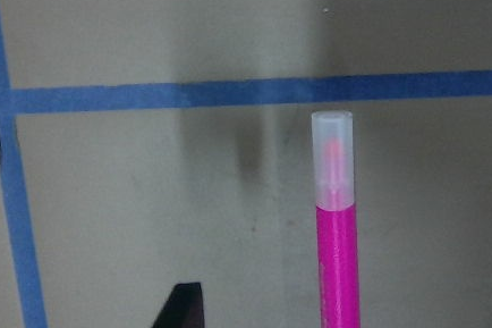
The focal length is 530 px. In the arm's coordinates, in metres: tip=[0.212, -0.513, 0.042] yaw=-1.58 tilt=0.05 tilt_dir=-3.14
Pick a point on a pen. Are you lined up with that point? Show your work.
Pen: pixel (330, 128)
Spot straight below the gripper: (352, 232)
Offset right in the picture ≈ -0.007 m
Offset up in the picture ≈ 0.041 m
Picture right, in the arm's axes = (cos(yaw), sin(yaw)) = (cos(-1.58), sin(-1.58)) = (-0.009, -1.000)
Picture up, in the arm's axes = (-sin(yaw), cos(yaw)) = (1.000, -0.009)
Move = offset right * picture right + offset up * picture up = -0.007 * (-0.009, -1.000) + 0.041 * (1.000, -0.009) = (0.041, 0.007) m
Goal = tip + move = (0.212, -0.513) + (0.041, 0.007) = (0.253, -0.506) m
Length of the move = sqrt(0.041^2 + 0.007^2) = 0.042 m
Lined up (within 0.02 m)? 0.042 >= 0.02, so no
